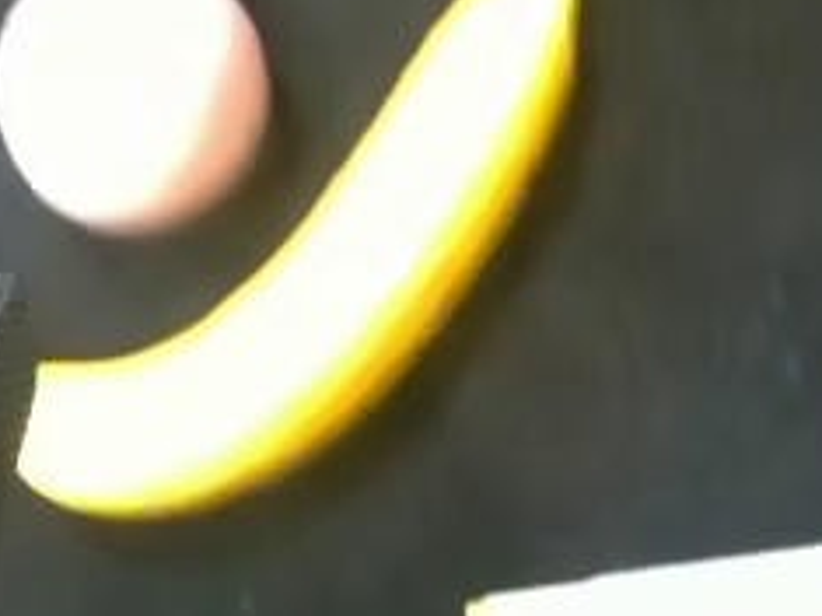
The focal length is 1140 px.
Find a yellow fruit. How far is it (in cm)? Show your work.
Location: (169, 425)
Edges: (72, 506), (572, 57)
Apparent size = √((572 − 72)² + (506 − 57)²) = 672 px
Physical size ≈ 15.8 cm
Distance from the camera = focal length × physical size / apparent size = 1140 × 15.8 / 672 = 26.8 cm
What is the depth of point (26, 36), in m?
0.277
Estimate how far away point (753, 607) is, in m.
0.237
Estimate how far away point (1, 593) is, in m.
0.295
